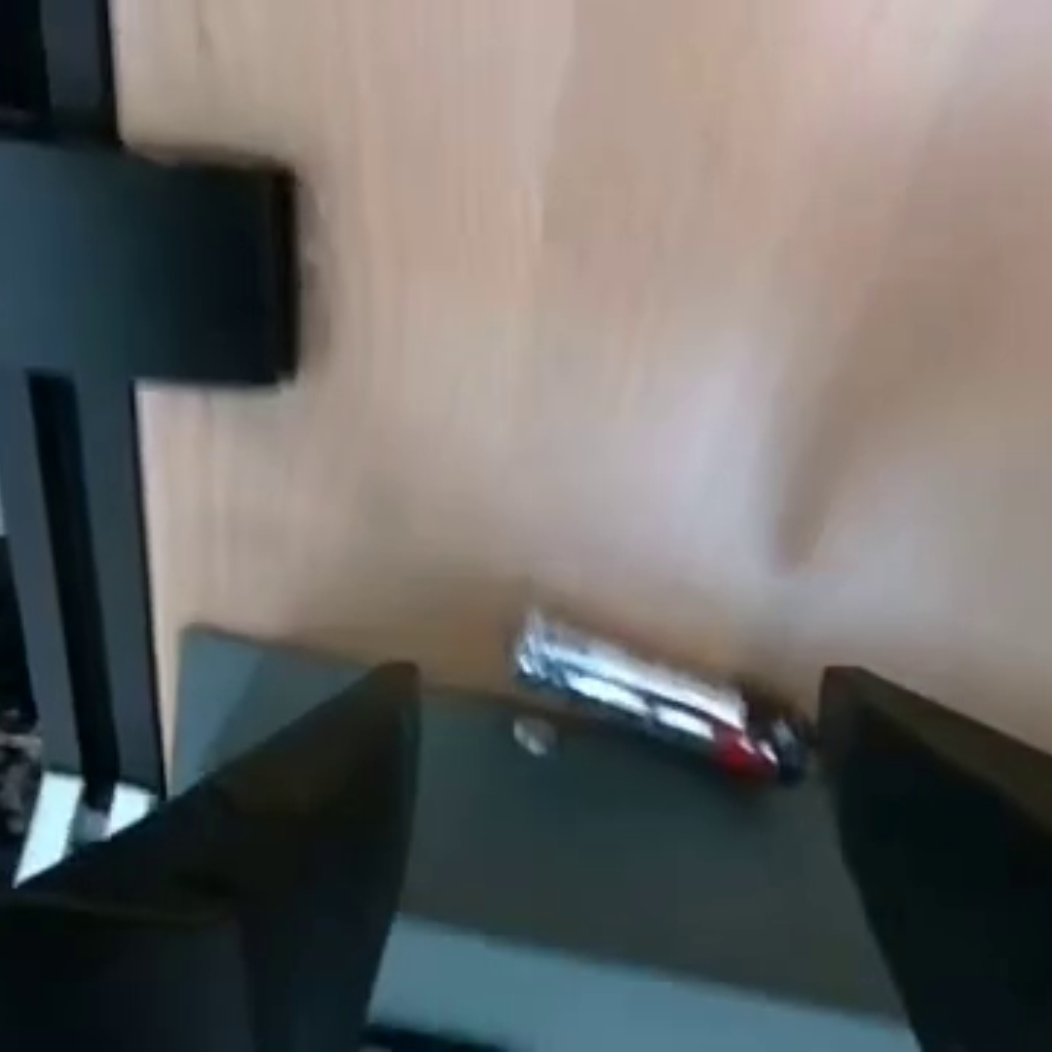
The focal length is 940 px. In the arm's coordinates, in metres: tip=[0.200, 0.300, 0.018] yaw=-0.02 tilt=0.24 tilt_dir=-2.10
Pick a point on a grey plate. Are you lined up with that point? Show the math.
Grey plate: at (562, 907)
Spot straight below the gripper: (632, 618)
Offset right in the image ≈ -0.006 m
Offset up in the image ≈ -0.024 m
Image right, in the arm's axes = (cos(yaw), sin(yaw)) = (cos(-0.02), sin(-0.02)) = (1.000, -0.020)
Image up, in the arm's axes = (-sin(yaw), cos(yaw)) = (0.020, 1.000)
Move = offset right × image right + offset up × image up = -0.006 × (1.000, -0.020) + (-0.024) × (0.020, 1.000) = (-0.006, -0.024) m
New position = tip + move = (0.200, 0.300) + (-0.006, -0.024) = (0.194, 0.276) m
Length of the move = √((-0.006)² + (-0.024)²) = 0.025 m
Lined up (within 0.02 m)? 0.025 ≥ 0.02, so no
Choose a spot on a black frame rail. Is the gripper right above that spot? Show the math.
Black frame rail: at (80, 439)
Spot straight below the gripper: (632, 618)
Offset right in the image ≈ -0.066 m
Offset up in the image ≈ 0.024 m
Image right, in the arm's axes = (cos(yaw), sin(yaw)) = (cos(-0.02), sin(-0.02)) = (1.000, -0.020)
Image up, in the arm's axes = (-sin(yaw), cos(yaw)) = (0.020, 1.000)
Move = offset right × image right + offset up × image up = -0.066 × (1.000, -0.020) + 0.024 × (0.020, 1.000) = (-0.066, 0.025) m
New position = tip + move = (0.200, 0.300) + (-0.066, 0.025) = (0.134, 0.325) m
Length of the move = √((-0.066)² + 0.025²) = 0.071 m
Lined up (within 0.02 m)? 0.071 ≥ 0.02, so no
